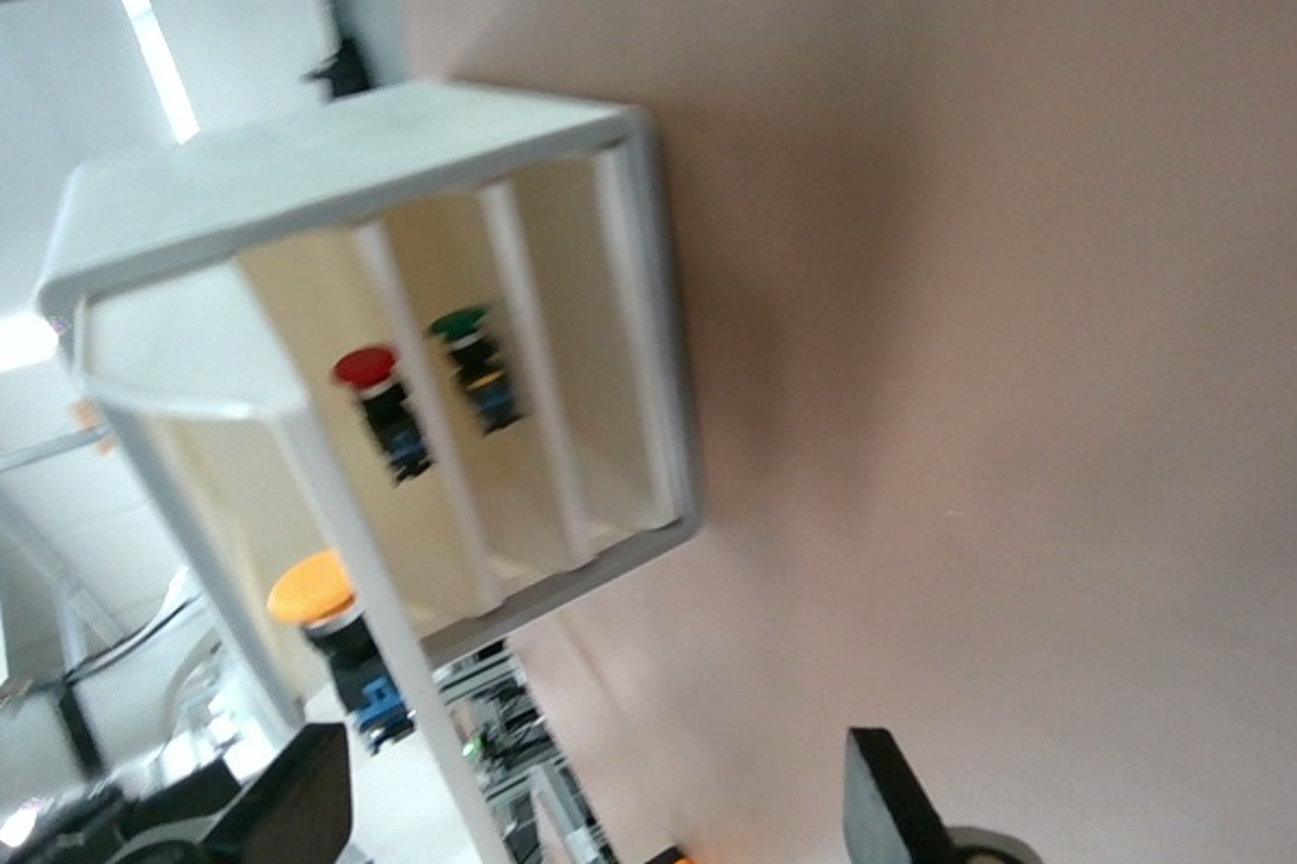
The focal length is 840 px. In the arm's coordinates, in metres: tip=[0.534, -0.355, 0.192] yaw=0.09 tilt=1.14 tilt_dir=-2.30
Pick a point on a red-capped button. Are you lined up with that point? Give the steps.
Red-capped button: at (362, 369)
Where the gripper would land if lowered vertically: (1193, 413)
Gap right in the image ≈ -0.331 m
Gap up in the image ≈ -0.125 m (as if seen from straight overhead; perspective puts the point's pixel above the landing spot)
Image right, in the arm's axes = (cos(yaw), sin(yaw)) = (cos(0.09), sin(0.09)) = (0.996, 0.090)
Image up, in the arm's axes = (-sin(yaw), cos(yaw)) = (-0.090, 0.996)
Move = gap right × image right + gap up × image up = -0.331 × (0.996, 0.090) + (-0.125) × (-0.090, 0.996) = (-0.318, -0.154) m
Goal = tip + move = (0.534, -0.355) + (-0.318, -0.154) = (0.216, -0.509) m
Length of the move = √((-0.318)² + (-0.154)²) = 0.353 m
Lined up (within 0.02 m)? 0.353 ≥ 0.02, so no
